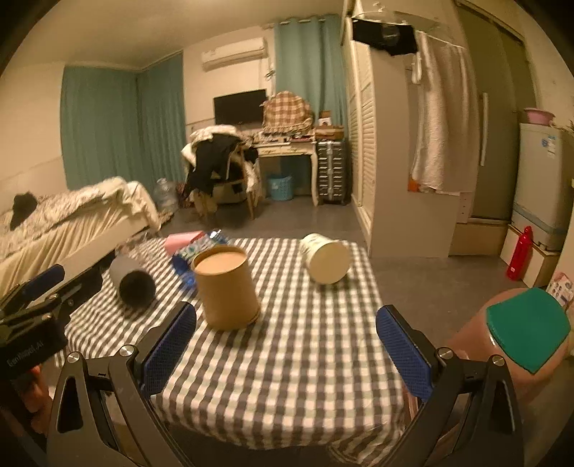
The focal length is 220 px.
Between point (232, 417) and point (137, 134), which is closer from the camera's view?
point (232, 417)

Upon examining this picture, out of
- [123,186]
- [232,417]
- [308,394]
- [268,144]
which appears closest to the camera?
[232,417]

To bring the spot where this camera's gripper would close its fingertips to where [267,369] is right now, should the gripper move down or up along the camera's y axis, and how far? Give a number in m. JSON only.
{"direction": "down", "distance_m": 0.102}

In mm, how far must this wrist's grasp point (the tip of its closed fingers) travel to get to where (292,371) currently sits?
129

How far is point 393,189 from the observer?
3.717 ft

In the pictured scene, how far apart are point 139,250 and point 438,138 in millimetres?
1363

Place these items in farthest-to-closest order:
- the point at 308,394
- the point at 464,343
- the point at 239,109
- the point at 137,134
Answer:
the point at 137,134
the point at 239,109
the point at 464,343
the point at 308,394

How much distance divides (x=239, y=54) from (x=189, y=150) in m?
1.631

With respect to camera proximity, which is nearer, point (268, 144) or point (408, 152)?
point (408, 152)

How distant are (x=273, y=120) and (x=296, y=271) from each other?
2.419 m

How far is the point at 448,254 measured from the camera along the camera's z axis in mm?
1246

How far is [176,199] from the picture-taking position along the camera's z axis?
266.9cm

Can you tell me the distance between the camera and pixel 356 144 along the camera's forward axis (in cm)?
195.0

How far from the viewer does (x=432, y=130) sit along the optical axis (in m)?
0.899

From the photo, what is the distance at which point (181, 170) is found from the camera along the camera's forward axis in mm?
3007

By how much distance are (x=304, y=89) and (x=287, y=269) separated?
2629mm

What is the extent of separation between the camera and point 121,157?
2.450 m

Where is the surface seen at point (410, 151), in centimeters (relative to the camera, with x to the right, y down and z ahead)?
(69.0, -50.1, 102.3)

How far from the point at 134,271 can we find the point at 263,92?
2.745 m

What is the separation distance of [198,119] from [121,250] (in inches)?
115.88

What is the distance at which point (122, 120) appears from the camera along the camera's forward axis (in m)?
2.292

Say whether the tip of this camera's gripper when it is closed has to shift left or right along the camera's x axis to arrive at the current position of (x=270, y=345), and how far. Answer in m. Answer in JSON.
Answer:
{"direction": "left", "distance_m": 0.021}

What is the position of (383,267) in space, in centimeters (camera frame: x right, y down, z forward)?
(58.8, 15.4, 124.9)

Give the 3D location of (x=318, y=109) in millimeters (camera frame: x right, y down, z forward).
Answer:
(377, -1573, 2292)

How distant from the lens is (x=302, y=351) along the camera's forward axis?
232mm

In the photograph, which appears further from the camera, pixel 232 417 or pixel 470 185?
pixel 470 185

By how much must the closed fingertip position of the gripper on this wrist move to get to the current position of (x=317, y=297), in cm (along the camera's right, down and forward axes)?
(4.5, 4.6, 19.1)
